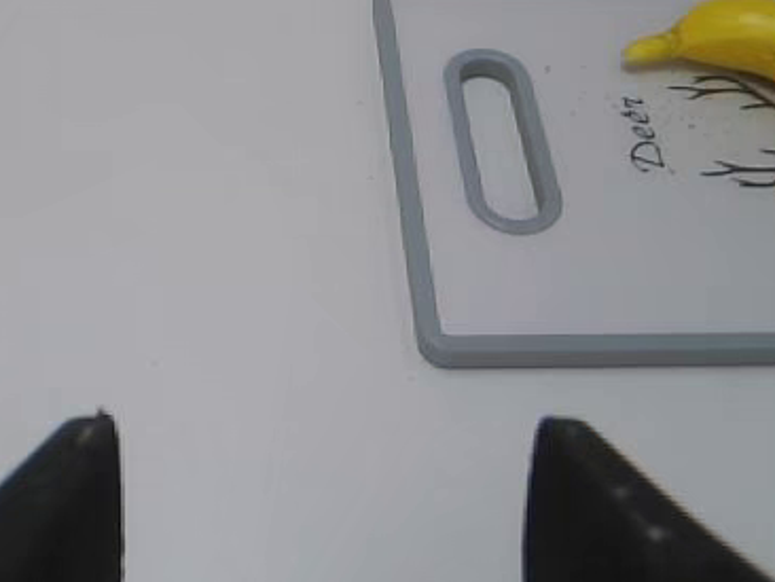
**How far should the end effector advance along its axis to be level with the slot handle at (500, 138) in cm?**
35.2 centimetres

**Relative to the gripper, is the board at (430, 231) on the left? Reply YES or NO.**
NO

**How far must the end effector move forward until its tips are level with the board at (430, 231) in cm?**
30.1 centimetres

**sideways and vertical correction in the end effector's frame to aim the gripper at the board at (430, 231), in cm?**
4.9 centimetres to the right; 8.2 centimetres down

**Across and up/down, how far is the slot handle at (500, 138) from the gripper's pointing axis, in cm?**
8.4 centimetres to the right; 5.6 centimetres down

